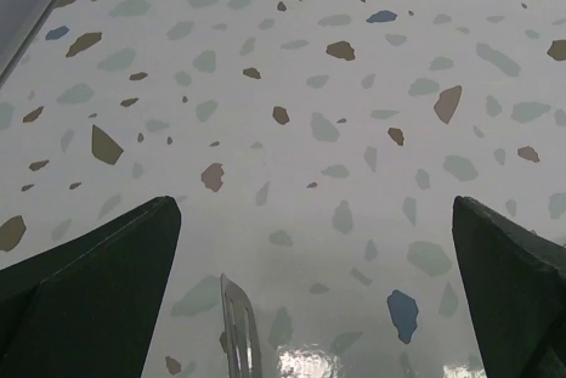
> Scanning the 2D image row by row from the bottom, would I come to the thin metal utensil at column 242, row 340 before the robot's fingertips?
yes
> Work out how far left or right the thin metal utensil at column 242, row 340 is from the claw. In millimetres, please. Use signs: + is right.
-33
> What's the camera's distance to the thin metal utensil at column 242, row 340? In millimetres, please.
198
